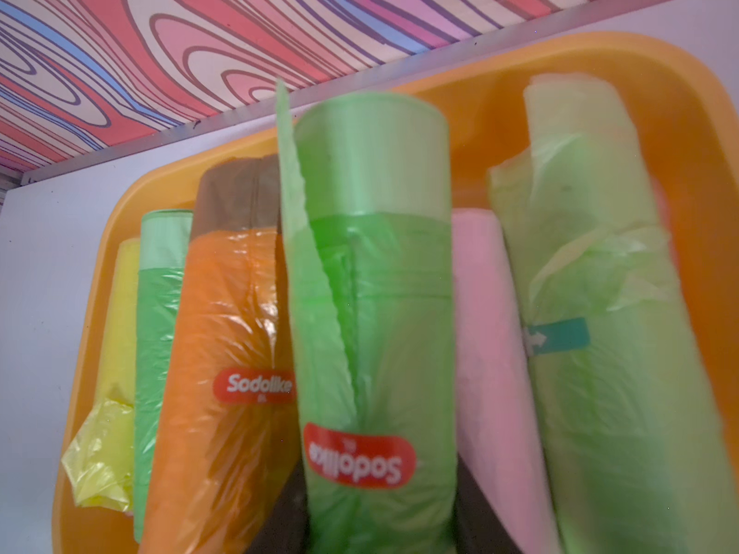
Guess how far point (43, 536) is from the lens. No need to be exact.
Answer:
30 centimetres.
I'm trying to figure out if point (384, 455) or point (8, 390) is closer to the camera. Which?
Answer:
Point (384, 455).
farther from camera: point (572, 119) or point (13, 110)?
Answer:
Point (13, 110).
